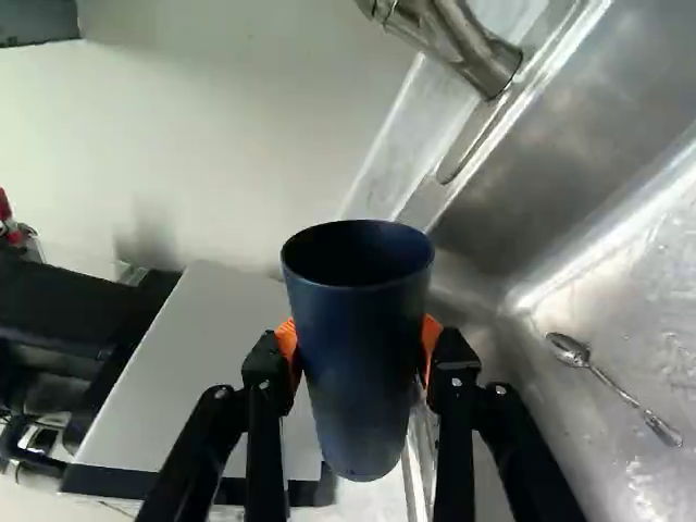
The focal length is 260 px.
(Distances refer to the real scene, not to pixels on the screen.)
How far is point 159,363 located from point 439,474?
0.427m

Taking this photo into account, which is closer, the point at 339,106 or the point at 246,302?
the point at 339,106

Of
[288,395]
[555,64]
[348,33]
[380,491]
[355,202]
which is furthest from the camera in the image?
[355,202]

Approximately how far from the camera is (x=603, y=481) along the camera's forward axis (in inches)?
10.56

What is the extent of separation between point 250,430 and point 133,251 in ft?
2.250

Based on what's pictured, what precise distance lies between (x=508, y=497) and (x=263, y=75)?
50.0 centimetres

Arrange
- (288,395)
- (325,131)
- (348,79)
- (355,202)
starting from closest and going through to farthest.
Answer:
(288,395) → (348,79) → (325,131) → (355,202)

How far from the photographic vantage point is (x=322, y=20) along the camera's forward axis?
333mm

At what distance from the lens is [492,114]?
11.63 inches

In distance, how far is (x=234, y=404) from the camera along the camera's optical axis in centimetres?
11.8

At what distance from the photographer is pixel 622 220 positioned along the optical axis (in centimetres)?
31.6

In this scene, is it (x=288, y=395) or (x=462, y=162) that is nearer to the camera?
(x=288, y=395)

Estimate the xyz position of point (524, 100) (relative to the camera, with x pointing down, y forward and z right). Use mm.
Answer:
(-179, 270, 175)

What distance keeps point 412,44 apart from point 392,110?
12.0 centimetres

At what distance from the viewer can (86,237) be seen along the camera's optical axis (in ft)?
1.834

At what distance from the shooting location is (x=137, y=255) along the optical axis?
1.950 feet

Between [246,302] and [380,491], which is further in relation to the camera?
[246,302]

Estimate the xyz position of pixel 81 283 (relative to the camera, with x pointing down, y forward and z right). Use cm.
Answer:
(2.1, 42.7, -46.8)

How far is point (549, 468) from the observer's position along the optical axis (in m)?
0.087

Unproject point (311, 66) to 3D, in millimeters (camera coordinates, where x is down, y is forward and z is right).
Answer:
(-290, 366, -67)

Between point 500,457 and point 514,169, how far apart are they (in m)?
0.312

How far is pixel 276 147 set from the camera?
0.441 m

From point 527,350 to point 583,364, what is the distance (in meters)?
0.064
